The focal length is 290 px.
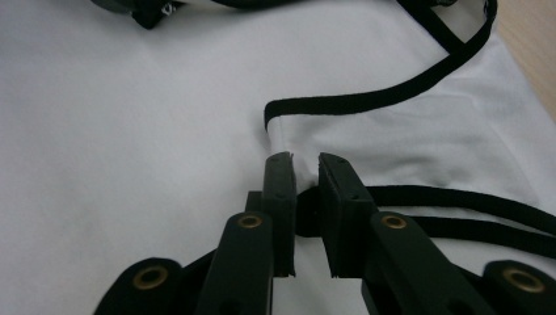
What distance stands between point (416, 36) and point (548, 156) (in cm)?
9.0

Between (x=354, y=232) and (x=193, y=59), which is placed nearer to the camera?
(x=354, y=232)

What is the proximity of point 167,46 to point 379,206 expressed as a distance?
0.117 metres

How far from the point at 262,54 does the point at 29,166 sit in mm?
107

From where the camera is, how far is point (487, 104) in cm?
14.4

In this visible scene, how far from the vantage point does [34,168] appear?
0.106 meters

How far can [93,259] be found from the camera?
0.328 feet

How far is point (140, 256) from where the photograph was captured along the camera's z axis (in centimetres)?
10.3

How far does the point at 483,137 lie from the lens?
12.9 centimetres

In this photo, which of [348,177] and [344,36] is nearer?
[348,177]

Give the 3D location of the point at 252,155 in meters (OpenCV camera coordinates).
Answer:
(-0.011, -0.001, 0.122)

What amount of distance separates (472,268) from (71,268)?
144mm

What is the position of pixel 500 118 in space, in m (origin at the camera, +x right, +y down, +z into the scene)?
(0.112, -0.019, 0.142)

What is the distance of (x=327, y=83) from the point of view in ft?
0.463

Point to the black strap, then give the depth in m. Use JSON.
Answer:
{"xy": [367, 101], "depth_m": 0.129}

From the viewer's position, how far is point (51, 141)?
110 mm

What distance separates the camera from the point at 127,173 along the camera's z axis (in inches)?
4.38

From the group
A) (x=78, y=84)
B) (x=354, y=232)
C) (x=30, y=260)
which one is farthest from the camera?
(x=78, y=84)
